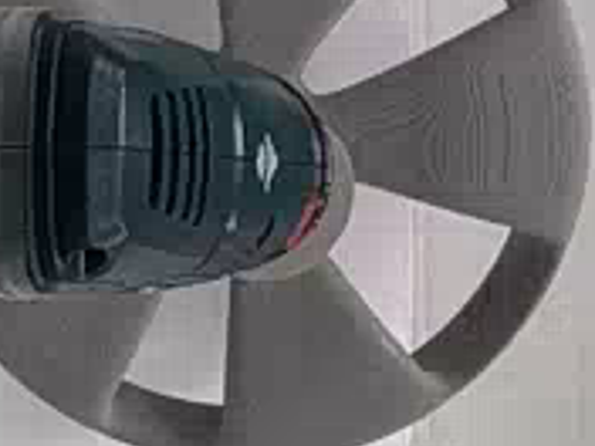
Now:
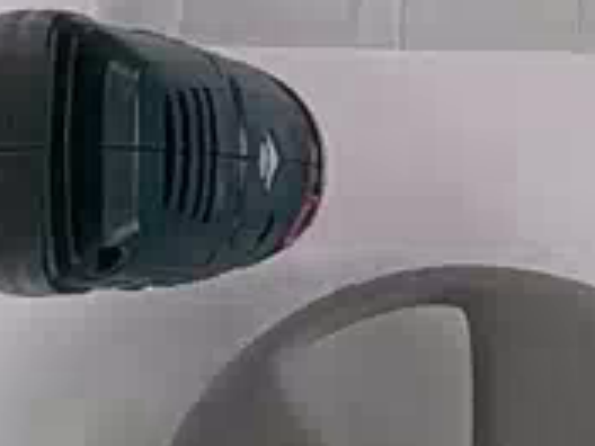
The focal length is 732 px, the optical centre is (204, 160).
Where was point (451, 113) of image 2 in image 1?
out of view
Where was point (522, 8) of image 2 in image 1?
out of view
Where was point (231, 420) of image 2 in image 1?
out of view
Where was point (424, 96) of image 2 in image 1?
out of view
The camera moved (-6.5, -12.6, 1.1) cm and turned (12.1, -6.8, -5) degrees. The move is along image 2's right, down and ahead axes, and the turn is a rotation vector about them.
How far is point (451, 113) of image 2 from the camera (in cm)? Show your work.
Match in image 1: out of view, so can't triangulate
Estimated depth ~ 37.2 cm
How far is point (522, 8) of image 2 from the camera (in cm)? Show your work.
Match in image 1: out of view, so can't triangulate
Estimated depth ~ 94.3 cm
